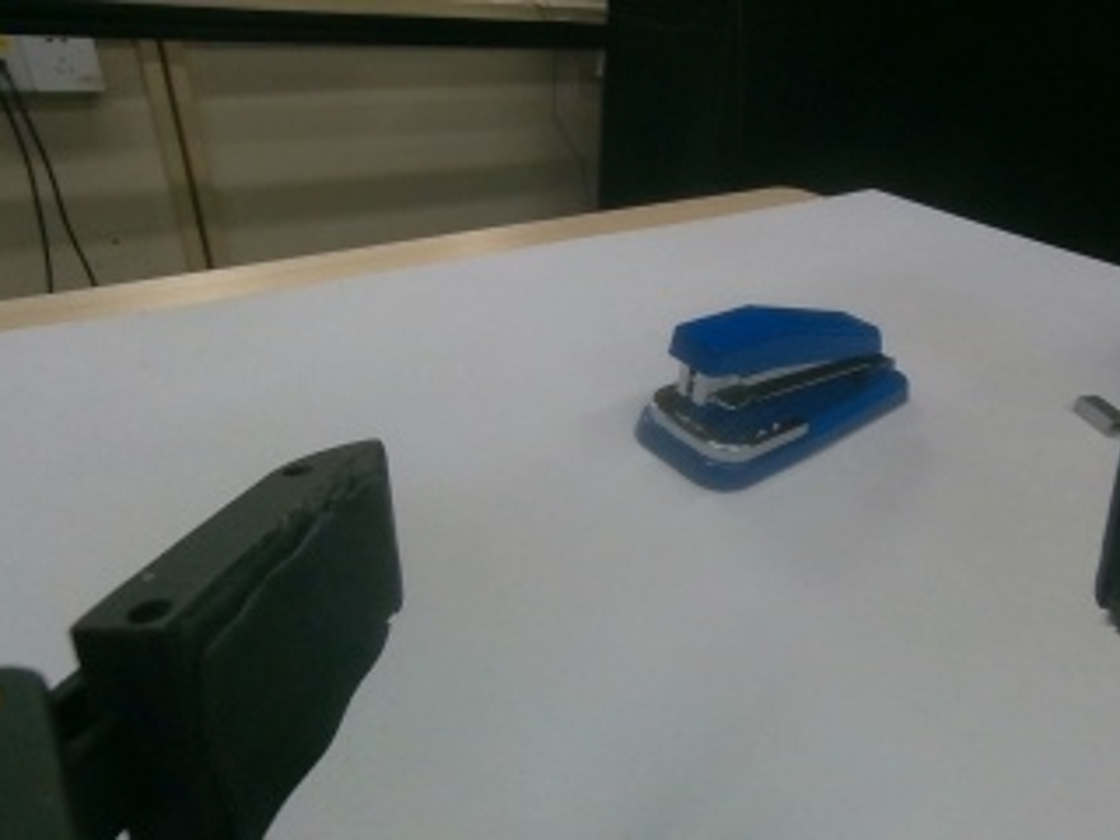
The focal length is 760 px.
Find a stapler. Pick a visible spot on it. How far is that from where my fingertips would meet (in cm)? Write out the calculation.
Where the fingertips would meet: pixel (737, 470), depth: about 11.4 cm
Stapler: pixel (789, 379), depth: about 31.7 cm
Ahead = object depth - fingertip depth = 31.7 - 11.4 = 20.3 cm
Right of the fingertips: about 3.9 cm
Down from the fingertips: about -2.4 cm
Distance = sqrt(ahead^2 + right^2 + down^2) = sqrt(20.3^2 + 3.9^2 + (-2.4)^2) = 20.8 cm
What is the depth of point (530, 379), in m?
0.349
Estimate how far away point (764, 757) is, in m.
0.194
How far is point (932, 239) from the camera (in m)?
0.605
